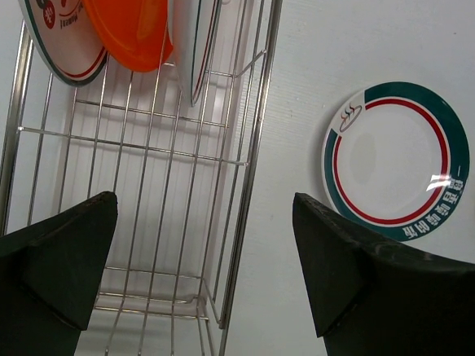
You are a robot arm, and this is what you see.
the dish rack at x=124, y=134 offset from fingertips along pointing direction ... 17cm
the whitish plate at x=395, y=151 left/right from fingers ... right 24cm
gripper lateral delta to the dish rack ... left 10cm
axial distance tip to the whitish plate at x=395, y=151 ... 19cm
